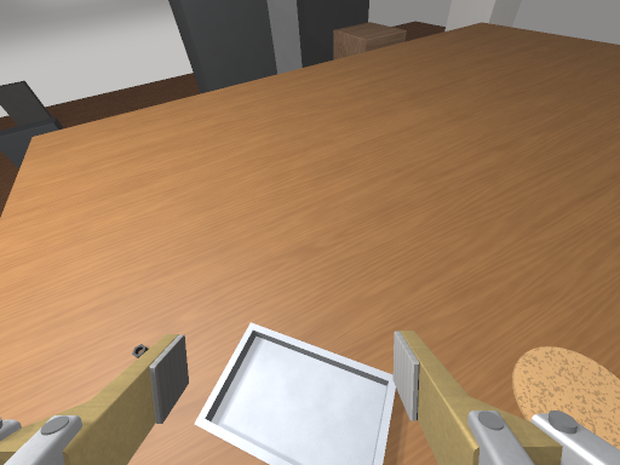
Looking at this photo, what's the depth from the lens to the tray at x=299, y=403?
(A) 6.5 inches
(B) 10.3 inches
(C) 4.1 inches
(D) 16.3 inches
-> B
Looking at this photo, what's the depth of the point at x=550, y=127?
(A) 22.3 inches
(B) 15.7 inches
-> A
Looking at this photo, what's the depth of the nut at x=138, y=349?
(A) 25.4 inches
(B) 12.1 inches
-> B
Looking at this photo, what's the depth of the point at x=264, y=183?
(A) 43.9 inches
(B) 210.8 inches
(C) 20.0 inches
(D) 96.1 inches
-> C
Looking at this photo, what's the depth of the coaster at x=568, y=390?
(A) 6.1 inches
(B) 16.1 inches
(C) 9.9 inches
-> C
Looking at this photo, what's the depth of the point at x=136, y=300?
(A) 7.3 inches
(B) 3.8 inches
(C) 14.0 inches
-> C
